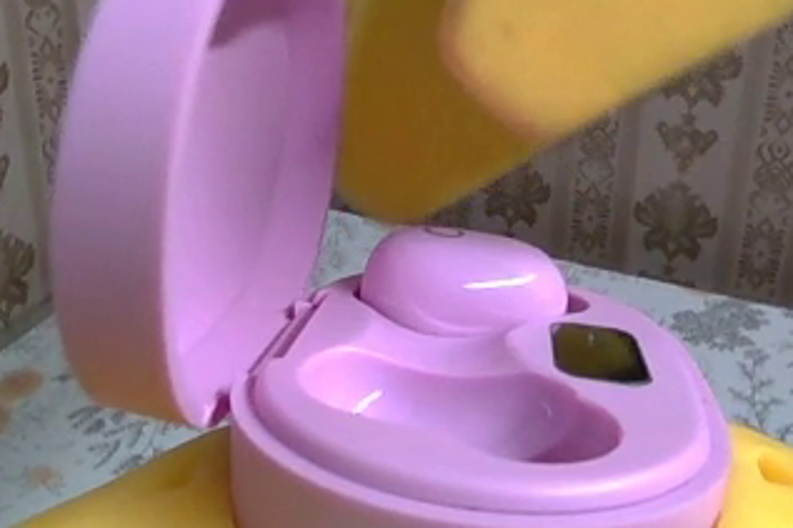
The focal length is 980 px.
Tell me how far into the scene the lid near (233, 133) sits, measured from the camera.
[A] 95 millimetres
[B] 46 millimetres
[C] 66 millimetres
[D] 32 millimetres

[A]

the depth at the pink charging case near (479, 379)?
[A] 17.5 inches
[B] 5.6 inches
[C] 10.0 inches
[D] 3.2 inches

[D]

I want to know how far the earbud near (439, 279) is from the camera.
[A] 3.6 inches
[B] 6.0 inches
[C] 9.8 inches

[A]

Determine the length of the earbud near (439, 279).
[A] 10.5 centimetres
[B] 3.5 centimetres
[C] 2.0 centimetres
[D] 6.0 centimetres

[C]

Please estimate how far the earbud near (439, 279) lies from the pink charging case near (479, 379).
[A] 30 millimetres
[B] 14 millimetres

[B]

